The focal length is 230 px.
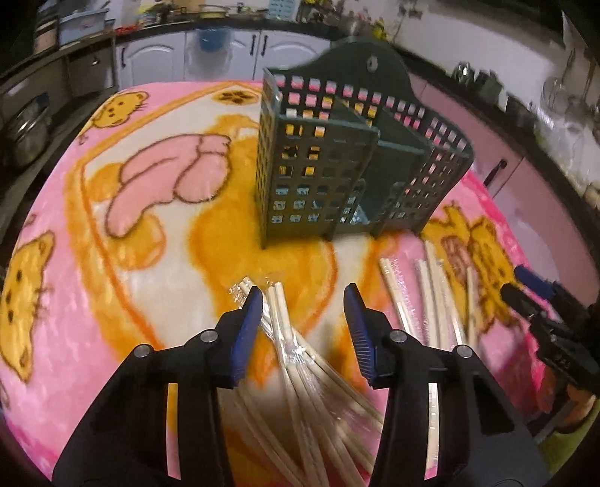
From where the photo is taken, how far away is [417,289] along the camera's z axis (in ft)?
0.62

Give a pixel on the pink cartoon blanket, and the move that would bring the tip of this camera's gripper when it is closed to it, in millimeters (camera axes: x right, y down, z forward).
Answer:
[150, 210], offset (-139, -61, 52)

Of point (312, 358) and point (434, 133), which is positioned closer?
point (312, 358)

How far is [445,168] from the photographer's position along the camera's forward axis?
16.5cm

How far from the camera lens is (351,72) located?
150 millimetres

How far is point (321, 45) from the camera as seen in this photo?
3.224ft

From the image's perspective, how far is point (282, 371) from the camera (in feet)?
0.43

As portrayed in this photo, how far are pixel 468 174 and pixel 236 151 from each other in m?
0.47

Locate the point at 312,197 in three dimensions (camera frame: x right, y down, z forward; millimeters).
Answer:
(9, -29, 162)

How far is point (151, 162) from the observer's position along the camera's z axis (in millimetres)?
222

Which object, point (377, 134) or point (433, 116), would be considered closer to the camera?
point (377, 134)

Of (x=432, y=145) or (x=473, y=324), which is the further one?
(x=473, y=324)

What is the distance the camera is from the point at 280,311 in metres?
0.14

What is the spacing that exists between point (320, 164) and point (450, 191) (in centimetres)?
30.7

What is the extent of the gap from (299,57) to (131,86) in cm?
100.7

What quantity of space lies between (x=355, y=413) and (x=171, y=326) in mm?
136

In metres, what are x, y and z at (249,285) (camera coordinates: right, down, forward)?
(-0.035, 0.032, 0.155)

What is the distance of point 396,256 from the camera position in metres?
0.21

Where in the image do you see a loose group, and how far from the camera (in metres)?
(431, 296), 0.183 metres
